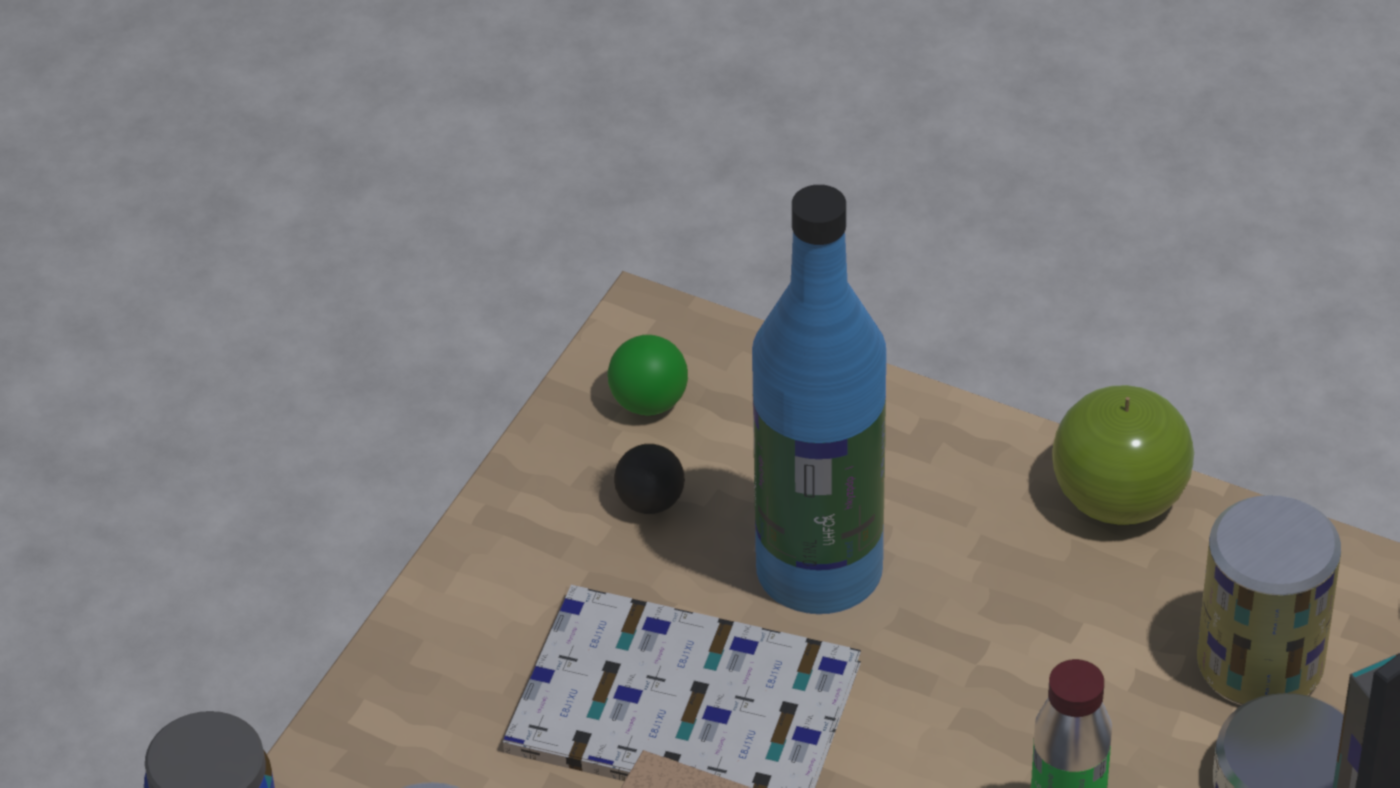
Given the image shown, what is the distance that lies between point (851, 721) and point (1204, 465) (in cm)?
125.3

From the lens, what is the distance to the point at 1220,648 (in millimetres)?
2275

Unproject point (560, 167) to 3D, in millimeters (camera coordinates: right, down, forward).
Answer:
(-132, -215, 3773)

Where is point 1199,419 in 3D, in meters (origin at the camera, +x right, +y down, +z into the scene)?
(0.443, 0.023, 3.532)

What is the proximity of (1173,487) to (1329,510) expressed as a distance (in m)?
1.129

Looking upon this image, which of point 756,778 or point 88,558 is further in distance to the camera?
point 88,558

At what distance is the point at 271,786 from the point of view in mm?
2139

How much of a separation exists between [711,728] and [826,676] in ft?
0.251

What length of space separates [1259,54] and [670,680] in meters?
1.721

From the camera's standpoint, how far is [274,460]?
138.72 inches

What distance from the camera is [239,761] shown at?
212.2cm

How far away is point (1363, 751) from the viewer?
178.0 centimetres

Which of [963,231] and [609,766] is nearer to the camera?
[609,766]

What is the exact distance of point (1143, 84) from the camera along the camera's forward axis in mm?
3834

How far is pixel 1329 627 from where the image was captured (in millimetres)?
2276

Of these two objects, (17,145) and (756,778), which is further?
(17,145)

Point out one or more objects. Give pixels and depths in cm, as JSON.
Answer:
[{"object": "ball", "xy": [647, 374], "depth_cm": 243.3}, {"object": "bottle", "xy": [819, 424], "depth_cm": 223.5}]

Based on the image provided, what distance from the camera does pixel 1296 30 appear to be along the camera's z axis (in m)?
3.882
